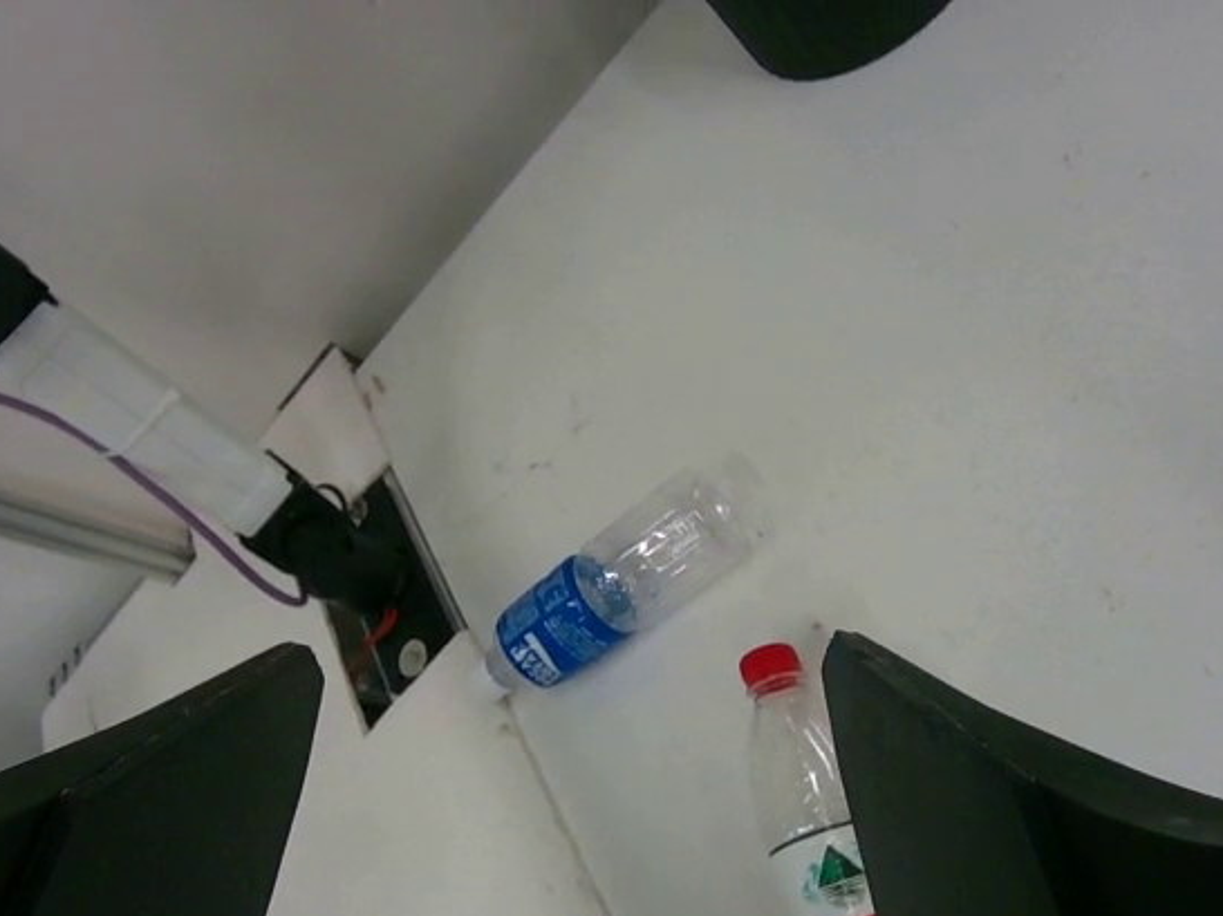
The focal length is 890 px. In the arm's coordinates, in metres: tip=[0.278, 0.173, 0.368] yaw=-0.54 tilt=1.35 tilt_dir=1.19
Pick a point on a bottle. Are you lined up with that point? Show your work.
Bottle: at (682, 538)
Spot straight below the gripper: (1019, 838)
Error right in the picture ≈ -0.169 m
Error up in the picture ≈ 0.197 m
Picture right, in the arm's axes = (cos(yaw), sin(yaw)) = (cos(-0.54), sin(-0.54)) = (0.858, -0.514)
Picture up, in the arm's axes = (-sin(yaw), cos(yaw)) = (0.514, 0.858)
Move = error right × picture right + error up × picture up = -0.169 × (0.858, -0.514) + 0.197 × (0.514, 0.858) = (-0.044, 0.256) m
New position = tip + move = (0.278, 0.173) + (-0.044, 0.256) = (0.234, 0.429) m
Length of the move = √((-0.044)² + 0.256²) = 0.260 m
Lined up (within 0.02 m)? 0.260 ≥ 0.02, so no
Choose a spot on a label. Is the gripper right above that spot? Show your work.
Label: at (554, 632)
Spot straight below the gripper: (1019, 838)
Error right in the picture ≈ -0.232 m
Error up in the picture ≈ 0.132 m
Picture right, in the arm's axes = (cos(yaw), sin(yaw)) = (cos(-0.54), sin(-0.54)) = (0.858, -0.514)
Picture up, in the arm's axes = (-sin(yaw), cos(yaw)) = (0.514, 0.858)
Move = error right × picture right + error up × picture up = -0.232 × (0.858, -0.514) + 0.132 × (0.514, 0.858) = (-0.131, 0.233) m
New position = tip + move = (0.278, 0.173) + (-0.131, 0.233) = (0.147, 0.406) m
Length of the move = √((-0.131)² + 0.233²) = 0.267 m
Lined up (within 0.02 m)? 0.267 ≥ 0.02, so no
